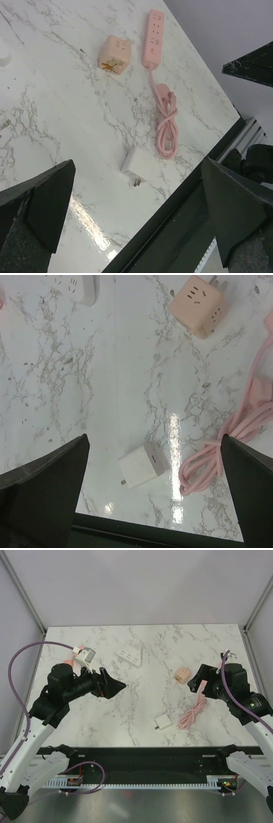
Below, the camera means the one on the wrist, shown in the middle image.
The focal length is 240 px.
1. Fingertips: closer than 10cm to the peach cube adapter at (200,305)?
no
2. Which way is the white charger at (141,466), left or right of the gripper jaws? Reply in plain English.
The white charger at (141,466)? left.
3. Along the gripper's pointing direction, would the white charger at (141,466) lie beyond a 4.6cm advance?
yes
